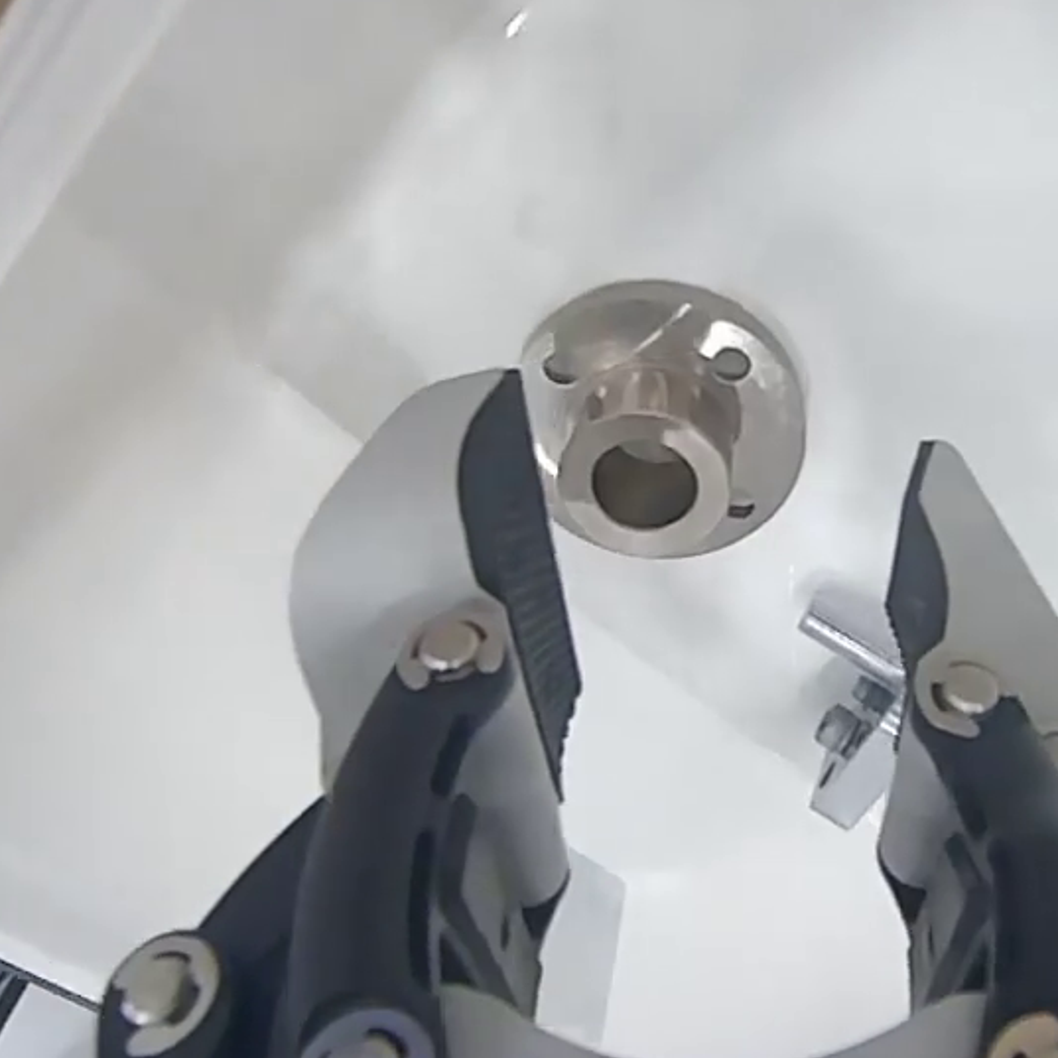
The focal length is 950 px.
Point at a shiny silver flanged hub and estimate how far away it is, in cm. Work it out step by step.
Pixel: (666, 404)
Opposite edges: (641, 281), (696, 553)
Span in the image = sqrt((696 - 641)^2 + (553 - 281)^2) = 278 px
Actual span ≈ 4.9 cm
Distance = focal length * actual span / span in the image = 950 * 4.9 / 278 = 16.7 cm
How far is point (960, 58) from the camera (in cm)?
14.1
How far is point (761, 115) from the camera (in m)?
0.148
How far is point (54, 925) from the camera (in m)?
0.110
